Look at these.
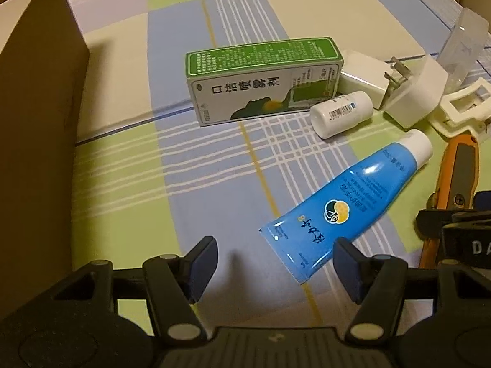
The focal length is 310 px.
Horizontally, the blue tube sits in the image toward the right.
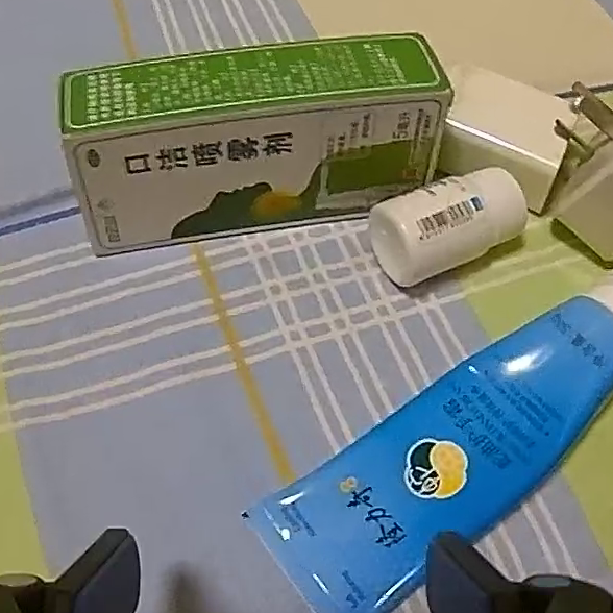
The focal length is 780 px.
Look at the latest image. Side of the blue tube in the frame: right.
